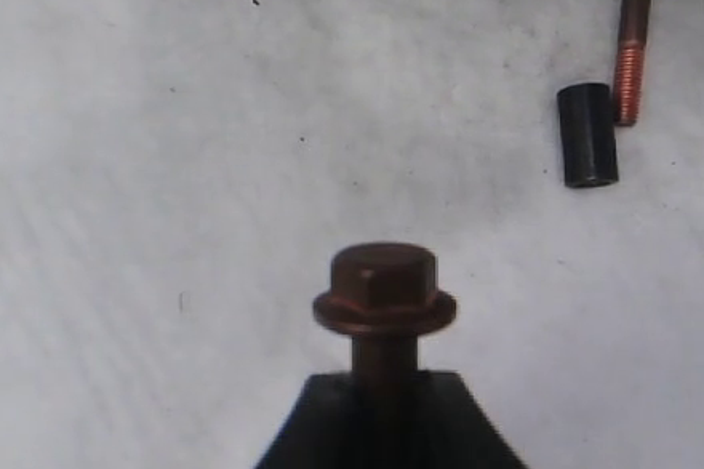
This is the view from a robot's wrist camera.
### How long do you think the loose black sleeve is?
about 35mm

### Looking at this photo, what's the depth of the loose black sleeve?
about 264mm

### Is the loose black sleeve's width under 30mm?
yes

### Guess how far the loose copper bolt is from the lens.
about 279mm

